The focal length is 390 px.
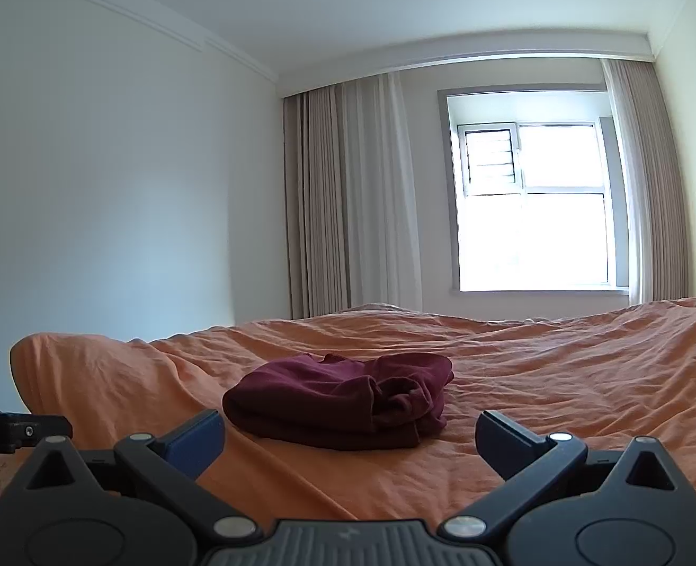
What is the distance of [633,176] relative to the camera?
2.244 m

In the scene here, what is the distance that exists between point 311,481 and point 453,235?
2871 mm

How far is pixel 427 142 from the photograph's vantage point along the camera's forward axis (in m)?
3.028

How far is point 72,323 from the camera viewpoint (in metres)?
1.522

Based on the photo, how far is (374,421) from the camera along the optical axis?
361 mm

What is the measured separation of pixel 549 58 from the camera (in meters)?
2.520

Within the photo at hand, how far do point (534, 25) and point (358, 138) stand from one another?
1.755 meters

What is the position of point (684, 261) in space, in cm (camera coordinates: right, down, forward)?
(242.5, -23.2, 207.1)

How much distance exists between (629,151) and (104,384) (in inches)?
126.74

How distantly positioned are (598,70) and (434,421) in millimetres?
3376

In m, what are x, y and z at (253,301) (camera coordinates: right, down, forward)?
(-0.709, 0.136, 2.914)

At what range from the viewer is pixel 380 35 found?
8.711 ft

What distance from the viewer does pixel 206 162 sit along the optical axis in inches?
96.67

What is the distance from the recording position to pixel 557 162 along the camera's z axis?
10.349ft

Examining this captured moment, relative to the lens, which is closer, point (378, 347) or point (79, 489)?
point (79, 489)

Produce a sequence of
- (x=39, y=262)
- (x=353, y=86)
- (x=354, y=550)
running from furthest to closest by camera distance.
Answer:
(x=353, y=86), (x=39, y=262), (x=354, y=550)

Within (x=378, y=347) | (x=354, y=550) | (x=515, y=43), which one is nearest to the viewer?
(x=354, y=550)

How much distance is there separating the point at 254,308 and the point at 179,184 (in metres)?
1.110

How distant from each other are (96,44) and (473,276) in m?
3.191

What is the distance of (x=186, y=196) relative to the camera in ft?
7.481

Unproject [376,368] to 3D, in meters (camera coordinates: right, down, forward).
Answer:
(0.041, 0.119, 0.542)

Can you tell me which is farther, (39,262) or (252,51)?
(252,51)

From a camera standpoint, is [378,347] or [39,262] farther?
[39,262]
